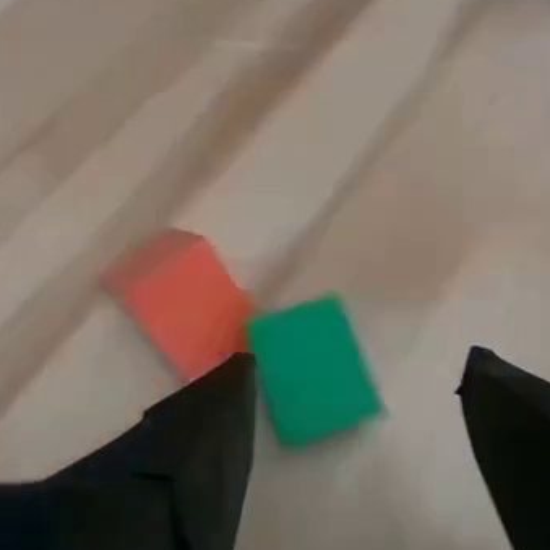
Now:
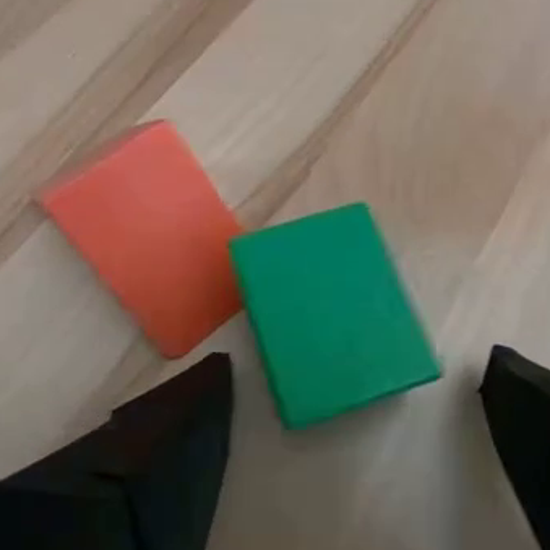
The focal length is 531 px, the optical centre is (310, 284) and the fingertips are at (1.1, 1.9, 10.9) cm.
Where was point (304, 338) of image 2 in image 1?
[295, 390]
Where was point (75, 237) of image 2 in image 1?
[133, 312]
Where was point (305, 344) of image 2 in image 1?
[296, 395]
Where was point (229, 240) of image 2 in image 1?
[245, 323]
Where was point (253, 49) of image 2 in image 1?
[262, 169]
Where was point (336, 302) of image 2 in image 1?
[316, 367]
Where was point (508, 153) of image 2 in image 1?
[451, 247]
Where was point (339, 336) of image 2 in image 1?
[318, 389]
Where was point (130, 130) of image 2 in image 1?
[175, 238]
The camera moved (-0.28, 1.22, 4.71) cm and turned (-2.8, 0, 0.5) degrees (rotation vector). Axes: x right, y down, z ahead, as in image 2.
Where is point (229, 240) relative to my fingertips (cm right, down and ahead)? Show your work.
Match in image 1: (245, 323)
Lens distortion: small
Without the rotation = (245, 323) rotated by (2.8, 0, -0.5) degrees = (245, 298)
Disparity in y = 298 - 240 = 58 px
Pixels from centre = 298 - 284 = 14 px
Depth = (focal length * move down - pixels from centre * move ahead) / disparity = (531 * 1.22 - 14 * 4.71) / 58 = (647.82 - 65.94) / 58 = 581.88 / 58 = 10.0 cm
Right of the camera = (x - centre x) * depth / focal length = (229 - 310) * 10.0 / 531 = -1.5 cm
Down from the camera = (y - centre y) * depth / focal length = (240 - 284) * 10.0 / 531 = -0.8 cm
From the fingertips = (right, down, depth) - fingertips = (-1.5, -0.8, 10.0) - (1.1, 1.9, 10.9) = (-2.6, -2.7, -0.9) cm
Is that point where the fingertips would close? no
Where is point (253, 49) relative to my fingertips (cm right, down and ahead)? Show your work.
Match in image 1: (262, 169)
Lens distortion: small
Without the rotation = (262, 169) rotated by (2.8, 0, -0.5) degrees = (260, 142)
Disparity in y = 142 - 49 = 93 px
Pixels from centre = 142 - 284 = -142 px
Depth = (focal length * move down - pixels from centre * move ahead) / disparity = (531 * 1.22 - (-142) * 4.71) / 93 = (647.82 - (-668.82)) / 93 = 1316.64 / 93 = 14.2 cm
Right of the camera = (x - centre x) * depth / focal length = (253 - 310) * 14.2 / 531 = -1.5 cm
Down from the camera = (y - centre y) * depth / focal length = (49 - 284) * 14.2 / 531 = -6.3 cm
From the fingertips = (right, down, depth) - fingertips = (-1.5, -6.3, 14.2) - (1.1, 1.9, 10.9) = (-2.6, -8.2, 3.3) cm
Is that point where the fingertips would close? no
